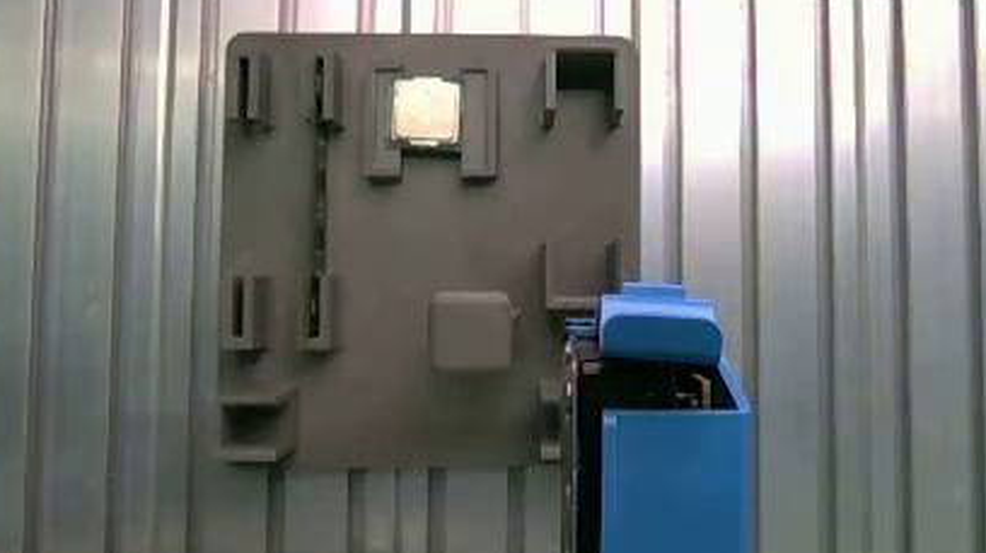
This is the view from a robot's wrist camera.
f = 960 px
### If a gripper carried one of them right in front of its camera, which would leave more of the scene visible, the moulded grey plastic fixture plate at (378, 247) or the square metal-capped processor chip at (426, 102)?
The square metal-capped processor chip

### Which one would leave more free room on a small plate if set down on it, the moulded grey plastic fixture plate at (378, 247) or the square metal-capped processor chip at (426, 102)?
The square metal-capped processor chip

